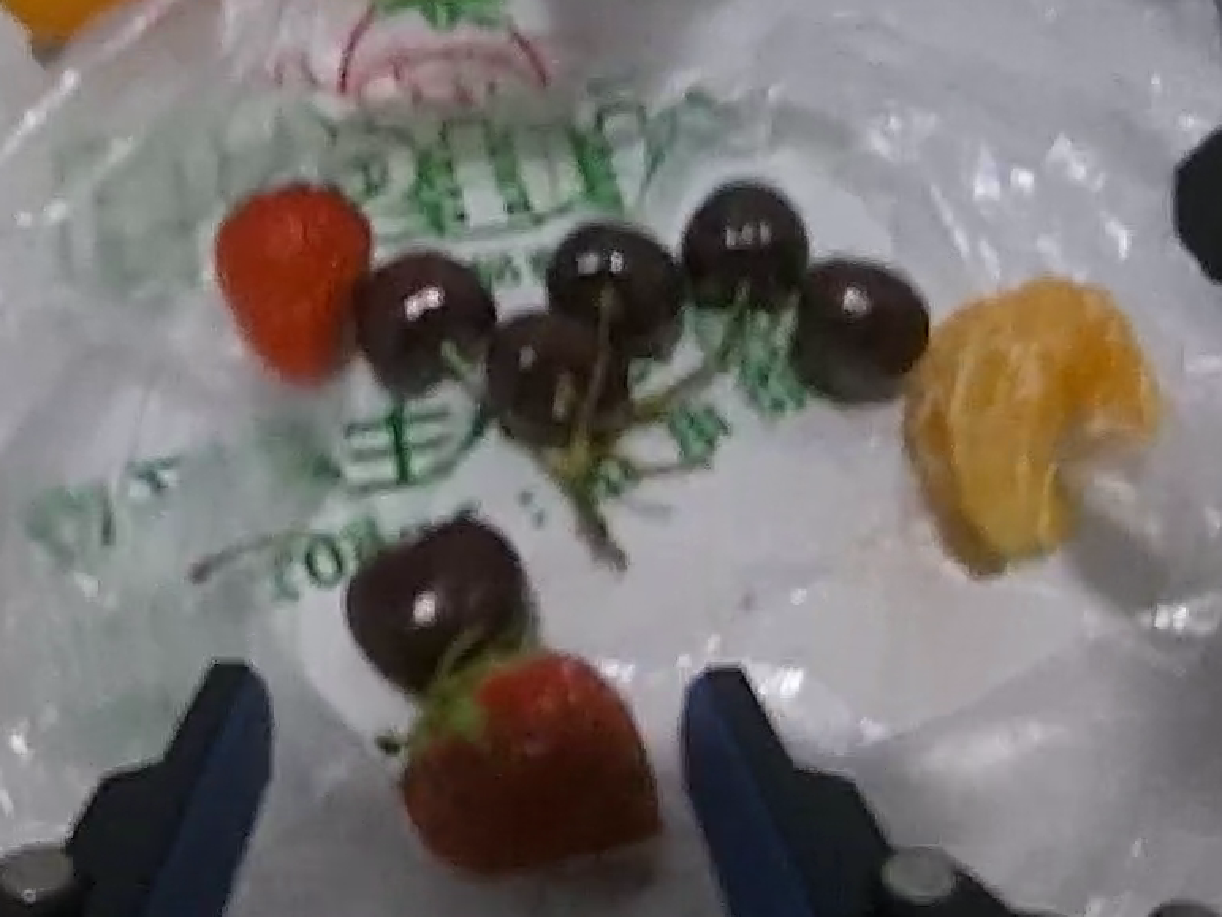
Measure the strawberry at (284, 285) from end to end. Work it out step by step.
Real size ≈ 3.8 cm
Edges: (266, 366), (307, 185)
Size in the image = √((307 - 266)² + (366 - 185)²) = 186 px
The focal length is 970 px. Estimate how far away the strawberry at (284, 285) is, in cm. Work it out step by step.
Distance = focal length · real size / size in the image = 970 · 3.8 / 186 = 19.8 cm
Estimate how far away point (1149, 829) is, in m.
0.121
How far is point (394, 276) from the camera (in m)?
0.188
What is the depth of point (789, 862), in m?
0.079
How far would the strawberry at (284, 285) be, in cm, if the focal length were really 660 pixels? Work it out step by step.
Distance = focal length · real size / size in the image = 660 · 3.8 / 186 = 13.5 cm
